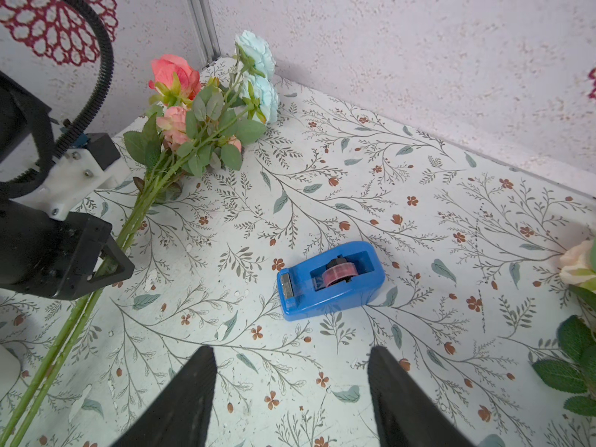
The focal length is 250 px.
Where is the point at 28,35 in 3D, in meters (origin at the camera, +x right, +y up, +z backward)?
(-0.404, 0.261, -0.359)

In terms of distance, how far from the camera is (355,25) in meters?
0.41

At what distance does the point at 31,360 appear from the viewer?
27.8 centimetres

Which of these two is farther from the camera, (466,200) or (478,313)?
(466,200)

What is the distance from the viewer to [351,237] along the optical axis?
1.126 feet

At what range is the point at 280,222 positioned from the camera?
357mm

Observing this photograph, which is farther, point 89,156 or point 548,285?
point 548,285

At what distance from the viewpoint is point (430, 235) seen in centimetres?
34.2

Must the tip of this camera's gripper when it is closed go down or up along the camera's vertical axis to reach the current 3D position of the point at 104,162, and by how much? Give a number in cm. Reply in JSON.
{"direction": "up", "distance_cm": 10.2}

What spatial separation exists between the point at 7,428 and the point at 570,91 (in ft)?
2.34

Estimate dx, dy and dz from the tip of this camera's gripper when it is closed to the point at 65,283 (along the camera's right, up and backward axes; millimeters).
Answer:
(-171, 8, -86)

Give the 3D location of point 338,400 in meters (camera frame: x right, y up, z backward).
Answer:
(0.040, -0.167, -0.257)

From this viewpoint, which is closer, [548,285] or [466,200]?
[548,285]

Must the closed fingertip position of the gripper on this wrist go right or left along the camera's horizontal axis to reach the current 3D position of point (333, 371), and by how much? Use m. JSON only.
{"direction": "right", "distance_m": 0.039}

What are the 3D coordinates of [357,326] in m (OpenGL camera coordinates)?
(0.068, -0.110, -0.290)

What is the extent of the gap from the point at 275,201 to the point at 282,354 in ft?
0.63

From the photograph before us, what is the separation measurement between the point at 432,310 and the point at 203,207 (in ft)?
1.08

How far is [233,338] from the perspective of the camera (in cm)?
28.6

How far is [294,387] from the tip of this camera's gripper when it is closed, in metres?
0.20

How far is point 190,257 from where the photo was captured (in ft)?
1.10

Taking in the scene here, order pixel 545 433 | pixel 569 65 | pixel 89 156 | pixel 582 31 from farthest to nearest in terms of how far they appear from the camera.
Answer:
pixel 569 65
pixel 582 31
pixel 545 433
pixel 89 156

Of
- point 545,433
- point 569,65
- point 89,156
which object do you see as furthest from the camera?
point 569,65

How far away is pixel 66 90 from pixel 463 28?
0.64 m

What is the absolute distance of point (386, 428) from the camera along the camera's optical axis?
0.08 m

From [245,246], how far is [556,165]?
49.1cm

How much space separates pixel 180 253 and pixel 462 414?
35.8 cm

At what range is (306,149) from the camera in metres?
0.42
